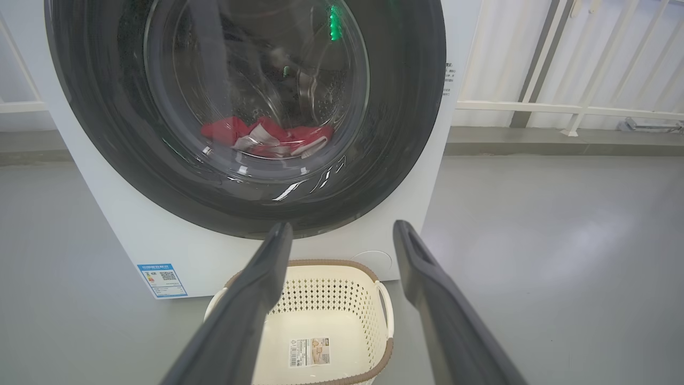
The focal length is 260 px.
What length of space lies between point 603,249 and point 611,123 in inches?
47.89

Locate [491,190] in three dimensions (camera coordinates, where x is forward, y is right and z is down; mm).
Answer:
(1030, 603, 11)

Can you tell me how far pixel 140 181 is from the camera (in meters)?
0.382

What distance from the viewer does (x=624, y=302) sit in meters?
0.623

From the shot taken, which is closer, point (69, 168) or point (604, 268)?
point (604, 268)

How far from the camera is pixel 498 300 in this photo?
0.629 metres

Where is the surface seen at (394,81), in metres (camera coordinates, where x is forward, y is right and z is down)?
(0.346, 0.073, -0.142)

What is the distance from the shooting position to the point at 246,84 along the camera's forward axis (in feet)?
1.488

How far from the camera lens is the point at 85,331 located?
1.754ft

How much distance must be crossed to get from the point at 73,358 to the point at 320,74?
2.412 feet

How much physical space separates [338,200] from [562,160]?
1.379m

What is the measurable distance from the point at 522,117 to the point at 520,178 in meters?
0.627

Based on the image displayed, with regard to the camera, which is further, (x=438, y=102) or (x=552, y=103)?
(x=552, y=103)

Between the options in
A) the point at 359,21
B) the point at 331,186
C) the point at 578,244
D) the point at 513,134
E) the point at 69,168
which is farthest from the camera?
the point at 513,134

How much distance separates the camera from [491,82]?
1346mm

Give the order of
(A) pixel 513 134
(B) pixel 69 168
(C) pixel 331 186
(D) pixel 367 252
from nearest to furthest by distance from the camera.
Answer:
(C) pixel 331 186 → (D) pixel 367 252 → (B) pixel 69 168 → (A) pixel 513 134

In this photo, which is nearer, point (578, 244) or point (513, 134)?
point (578, 244)

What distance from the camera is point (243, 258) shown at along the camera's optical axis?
1.777 feet

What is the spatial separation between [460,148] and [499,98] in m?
0.410

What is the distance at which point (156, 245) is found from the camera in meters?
0.496

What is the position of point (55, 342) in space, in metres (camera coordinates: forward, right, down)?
(0.511, -0.600, 0.325)

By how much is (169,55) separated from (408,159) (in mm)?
379

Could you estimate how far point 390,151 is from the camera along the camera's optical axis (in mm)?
391
